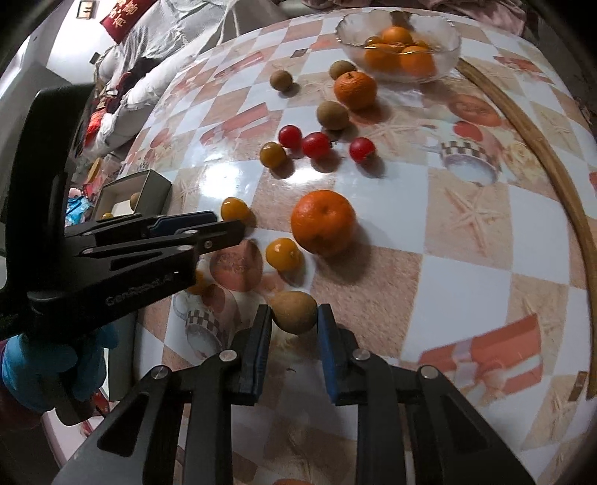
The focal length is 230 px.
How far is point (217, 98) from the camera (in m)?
0.260
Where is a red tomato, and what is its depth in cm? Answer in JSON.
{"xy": [289, 137], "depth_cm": 16.6}
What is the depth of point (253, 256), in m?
0.170
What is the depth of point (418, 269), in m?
0.122
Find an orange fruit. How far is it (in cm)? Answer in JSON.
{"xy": [322, 219], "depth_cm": 12.1}
